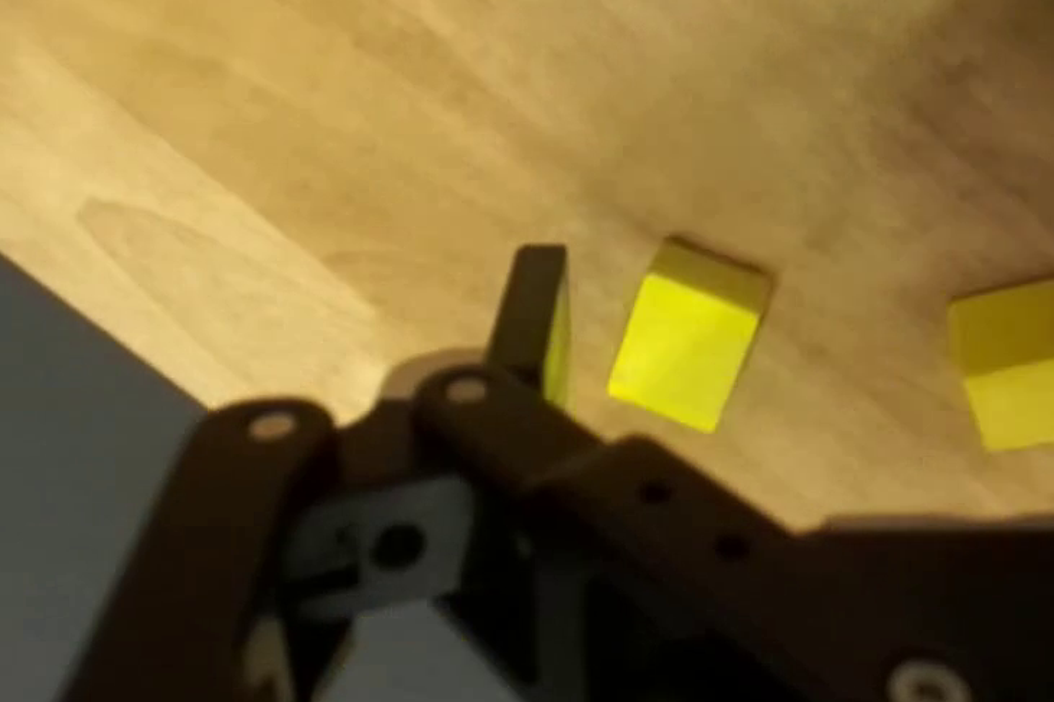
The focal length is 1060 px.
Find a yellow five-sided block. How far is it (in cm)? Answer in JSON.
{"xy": [1024, 359], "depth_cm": 22.8}
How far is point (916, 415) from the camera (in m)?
0.261
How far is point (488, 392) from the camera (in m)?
0.113
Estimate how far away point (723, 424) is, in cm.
27.5
